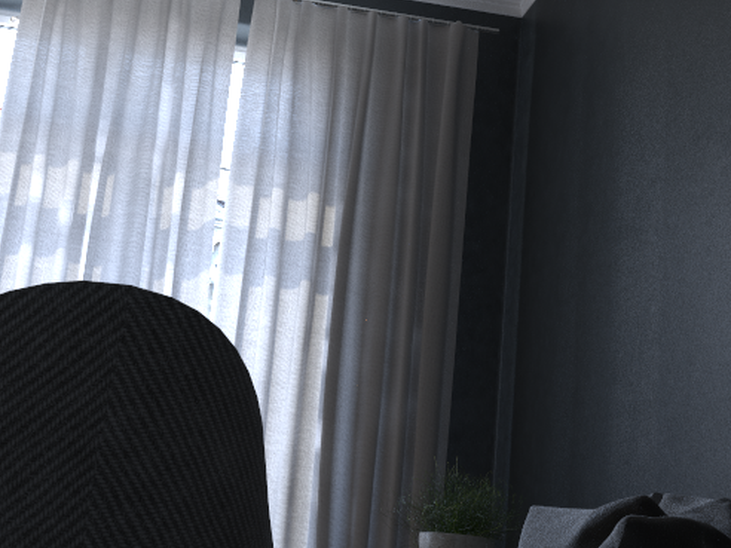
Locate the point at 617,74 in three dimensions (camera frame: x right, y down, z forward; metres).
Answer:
(0.83, -0.66, 4.37)

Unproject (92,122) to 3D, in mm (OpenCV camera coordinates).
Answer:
(-1035, -575, 4946)

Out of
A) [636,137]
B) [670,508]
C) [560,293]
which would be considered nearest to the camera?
[670,508]

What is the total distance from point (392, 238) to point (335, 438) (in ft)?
2.62

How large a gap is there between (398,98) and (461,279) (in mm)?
772

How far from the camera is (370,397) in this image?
4.94m

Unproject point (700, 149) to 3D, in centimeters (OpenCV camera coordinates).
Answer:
(92, -34, 364)

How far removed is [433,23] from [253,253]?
1237 millimetres

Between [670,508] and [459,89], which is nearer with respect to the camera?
[670,508]

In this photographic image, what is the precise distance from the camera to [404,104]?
5.26 metres

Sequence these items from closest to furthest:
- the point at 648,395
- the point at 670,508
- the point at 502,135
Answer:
the point at 670,508
the point at 648,395
the point at 502,135

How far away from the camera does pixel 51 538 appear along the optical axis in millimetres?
1352

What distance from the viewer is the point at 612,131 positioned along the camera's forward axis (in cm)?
435

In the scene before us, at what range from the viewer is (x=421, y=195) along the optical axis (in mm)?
5146

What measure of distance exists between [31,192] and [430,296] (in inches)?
61.3

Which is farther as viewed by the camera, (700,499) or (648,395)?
(648,395)

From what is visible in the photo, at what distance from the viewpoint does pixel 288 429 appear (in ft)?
16.1

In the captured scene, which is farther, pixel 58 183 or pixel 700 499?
pixel 58 183

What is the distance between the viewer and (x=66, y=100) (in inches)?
195

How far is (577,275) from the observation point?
4.52 m

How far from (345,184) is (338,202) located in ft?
0.26

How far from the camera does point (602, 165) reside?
4.41 meters

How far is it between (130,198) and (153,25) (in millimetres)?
714
